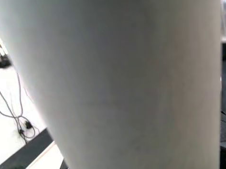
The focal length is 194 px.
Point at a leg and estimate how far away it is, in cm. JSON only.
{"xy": [133, 76], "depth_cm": 4.7}
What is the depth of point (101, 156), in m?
0.057
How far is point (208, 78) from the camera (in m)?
0.055
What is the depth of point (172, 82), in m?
0.050
